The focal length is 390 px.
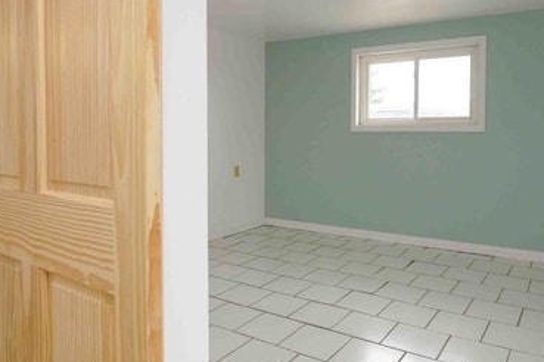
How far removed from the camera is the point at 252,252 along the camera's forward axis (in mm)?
4241

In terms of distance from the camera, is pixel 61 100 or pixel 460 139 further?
pixel 460 139

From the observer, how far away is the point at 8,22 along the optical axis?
1.05m

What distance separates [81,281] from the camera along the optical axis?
905mm

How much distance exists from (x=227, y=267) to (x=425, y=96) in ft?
9.16

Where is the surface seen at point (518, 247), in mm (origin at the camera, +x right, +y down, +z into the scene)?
(2443, 655, 3676)

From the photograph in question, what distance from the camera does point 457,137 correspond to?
12.7 feet

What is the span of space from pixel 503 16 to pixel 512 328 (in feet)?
9.44

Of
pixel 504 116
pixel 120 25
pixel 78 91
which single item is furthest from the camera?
pixel 504 116

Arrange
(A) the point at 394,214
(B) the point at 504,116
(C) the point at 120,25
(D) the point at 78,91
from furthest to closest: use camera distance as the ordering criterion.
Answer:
(A) the point at 394,214
(B) the point at 504,116
(D) the point at 78,91
(C) the point at 120,25

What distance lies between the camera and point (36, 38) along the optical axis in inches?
37.2

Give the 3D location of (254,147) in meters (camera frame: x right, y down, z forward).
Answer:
(-0.21, -0.47, 5.22)

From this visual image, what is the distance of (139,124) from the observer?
0.72m

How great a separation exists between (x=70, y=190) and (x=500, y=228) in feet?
13.0

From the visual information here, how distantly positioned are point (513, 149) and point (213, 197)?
10.8 feet

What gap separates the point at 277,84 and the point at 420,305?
3.33 meters

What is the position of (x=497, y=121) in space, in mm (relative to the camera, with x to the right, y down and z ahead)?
(2272, -602, 3633)

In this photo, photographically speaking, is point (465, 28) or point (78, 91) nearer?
point (78, 91)

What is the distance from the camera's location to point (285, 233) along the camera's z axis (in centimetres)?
498

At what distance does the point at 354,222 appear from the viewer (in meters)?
4.67

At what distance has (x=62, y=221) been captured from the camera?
936 mm

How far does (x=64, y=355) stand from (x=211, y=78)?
12.8ft

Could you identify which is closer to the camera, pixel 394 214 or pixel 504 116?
pixel 504 116
